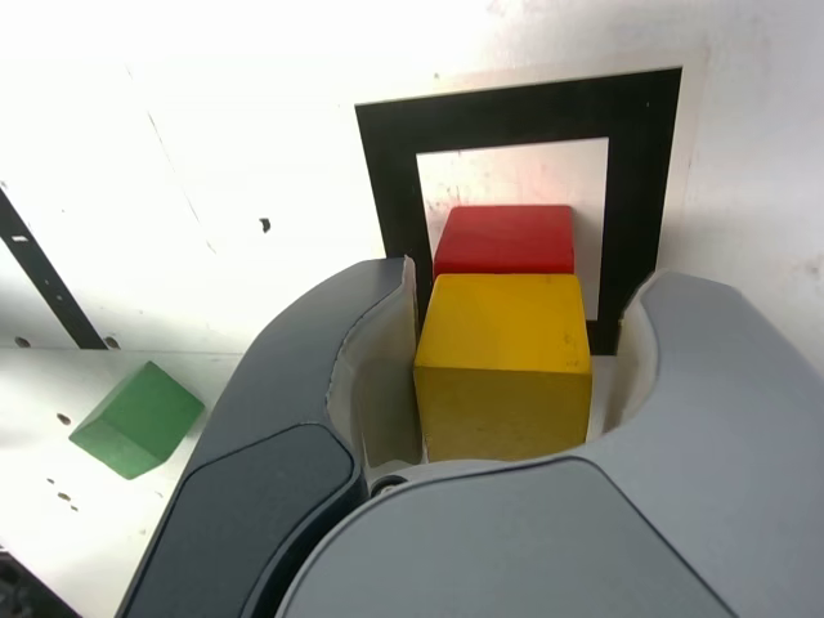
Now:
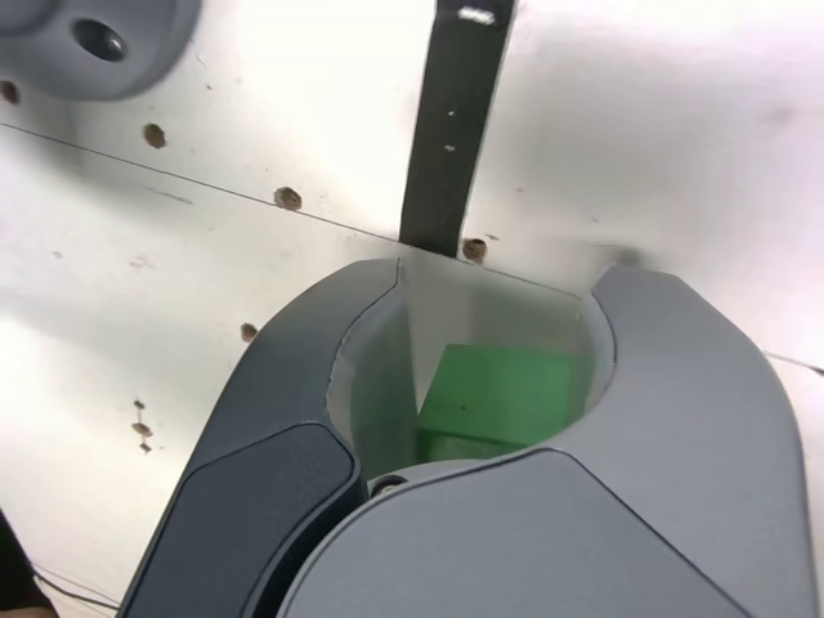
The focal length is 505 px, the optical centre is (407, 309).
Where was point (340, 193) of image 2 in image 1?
[39, 333]
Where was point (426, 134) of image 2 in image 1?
[46, 294]
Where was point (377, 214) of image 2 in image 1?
[61, 338]
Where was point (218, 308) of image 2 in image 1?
[40, 409]
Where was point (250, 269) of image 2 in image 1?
[36, 383]
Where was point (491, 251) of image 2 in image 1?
[118, 341]
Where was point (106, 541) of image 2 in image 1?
[106, 585]
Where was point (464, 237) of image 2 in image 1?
[102, 338]
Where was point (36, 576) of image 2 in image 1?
out of view
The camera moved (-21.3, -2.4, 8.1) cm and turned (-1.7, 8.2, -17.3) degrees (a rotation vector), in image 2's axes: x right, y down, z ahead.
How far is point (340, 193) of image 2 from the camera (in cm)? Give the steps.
Same point in image 1: (39, 333)
Lens distortion: small
With the camera's turn undone = (39, 333) rotated by (1.7, -8.2, 17.3) degrees = (-72, 184)
Parallax in x = -72 - 340 = -412 px
Pixels from centre = -72 - 407 = -479 px
Depth = (focal length * move right - pixels from centre * move ahead) / parallax = (505 * (-21.3) - (-479) * 8.1) / (-412) = (-10756.5 - (-3879.9)) / (-412) = -6876.6 / (-412) = 16.7 cm
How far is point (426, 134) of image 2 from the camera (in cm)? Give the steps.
Same point in image 1: (46, 294)
Lens distortion: small
With the camera's turn undone = (46, 294) rotated by (1.7, -8.2, 17.3) degrees = (-51, 144)
Parallax in x = -51 - 426 = -477 px
Pixels from centre = -51 - 407 = -458 px
Depth = (focal length * move right - pixels from centre * move ahead) / parallax = (505 * (-21.3) - (-458) * 8.1) / (-477) = (-10756.5 - (-3709.8)) / (-477) = -7046.7 / (-477) = 14.8 cm
